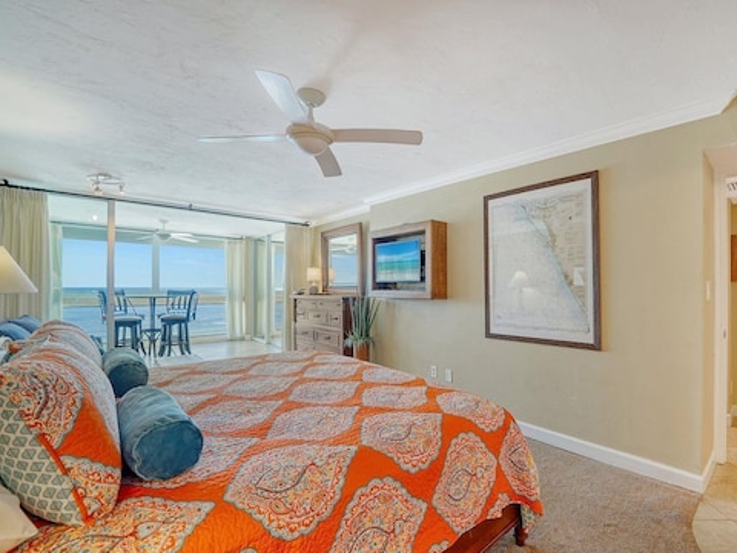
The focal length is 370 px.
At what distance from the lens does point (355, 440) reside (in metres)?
1.37

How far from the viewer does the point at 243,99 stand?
7.58 ft

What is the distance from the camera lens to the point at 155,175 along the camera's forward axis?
4.05 metres

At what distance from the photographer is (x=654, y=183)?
7.35ft

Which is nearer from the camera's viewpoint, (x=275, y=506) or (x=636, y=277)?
(x=275, y=506)

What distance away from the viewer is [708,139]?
6.63ft

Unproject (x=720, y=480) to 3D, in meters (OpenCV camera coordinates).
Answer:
(2.30, 1.33, 2.14)

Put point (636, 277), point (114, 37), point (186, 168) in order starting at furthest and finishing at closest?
point (186, 168) → point (636, 277) → point (114, 37)

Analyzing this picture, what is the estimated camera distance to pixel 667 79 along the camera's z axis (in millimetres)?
1807

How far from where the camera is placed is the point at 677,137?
2141 millimetres

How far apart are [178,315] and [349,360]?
5.09 m

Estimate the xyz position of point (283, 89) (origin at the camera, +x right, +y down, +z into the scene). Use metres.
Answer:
(-0.37, -0.85, 1.74)

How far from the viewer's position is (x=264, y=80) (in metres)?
1.66

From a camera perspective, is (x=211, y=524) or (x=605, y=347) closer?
(x=211, y=524)

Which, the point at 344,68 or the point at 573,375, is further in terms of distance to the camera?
the point at 573,375

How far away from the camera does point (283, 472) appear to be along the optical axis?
3.82 ft

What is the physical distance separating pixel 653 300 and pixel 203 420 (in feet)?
8.83

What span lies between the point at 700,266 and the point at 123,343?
756cm

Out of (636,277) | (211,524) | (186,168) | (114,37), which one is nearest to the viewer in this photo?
(211,524)

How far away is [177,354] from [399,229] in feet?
17.1

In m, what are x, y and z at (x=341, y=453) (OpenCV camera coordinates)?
(-0.08, 0.60, 1.27)

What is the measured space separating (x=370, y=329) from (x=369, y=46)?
11.1ft

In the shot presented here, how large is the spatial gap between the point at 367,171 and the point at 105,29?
220cm
